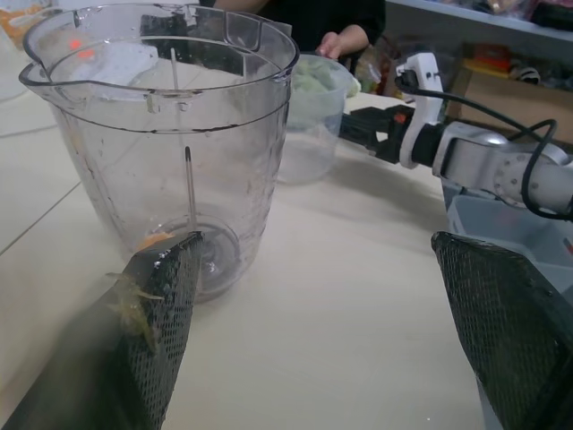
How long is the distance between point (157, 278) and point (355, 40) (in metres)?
0.97

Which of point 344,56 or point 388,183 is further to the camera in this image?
point 344,56

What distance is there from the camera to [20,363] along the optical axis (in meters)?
0.22

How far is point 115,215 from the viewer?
0.612 ft

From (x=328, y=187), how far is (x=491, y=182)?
16.5 cm

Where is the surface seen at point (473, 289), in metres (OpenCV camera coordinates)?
(0.042, 0.017, 0.080)

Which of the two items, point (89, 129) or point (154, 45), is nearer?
point (89, 129)

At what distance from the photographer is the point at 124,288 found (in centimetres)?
6.3

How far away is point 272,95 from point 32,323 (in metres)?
0.23

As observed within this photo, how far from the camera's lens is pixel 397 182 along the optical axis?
428 mm

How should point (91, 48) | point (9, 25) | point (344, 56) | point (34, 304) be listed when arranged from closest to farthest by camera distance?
point (91, 48) < point (34, 304) < point (9, 25) < point (344, 56)

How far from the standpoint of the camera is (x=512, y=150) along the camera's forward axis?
1.078 ft

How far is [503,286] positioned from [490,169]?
12.38 inches

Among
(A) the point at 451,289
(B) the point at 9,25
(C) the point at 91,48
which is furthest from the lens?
(B) the point at 9,25

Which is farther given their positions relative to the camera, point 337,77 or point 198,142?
point 337,77

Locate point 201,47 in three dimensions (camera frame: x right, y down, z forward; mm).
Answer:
(-56, -111, 228)

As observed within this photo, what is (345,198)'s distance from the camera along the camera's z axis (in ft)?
1.28

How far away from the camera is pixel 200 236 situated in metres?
0.10

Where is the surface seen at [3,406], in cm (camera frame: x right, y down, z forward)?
(-16.7, 11.2, 20.4)

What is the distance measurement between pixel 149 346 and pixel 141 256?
0.065 ft

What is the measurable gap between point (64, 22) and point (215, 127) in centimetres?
9.6

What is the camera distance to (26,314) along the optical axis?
0.25m

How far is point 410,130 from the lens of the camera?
37.5 cm
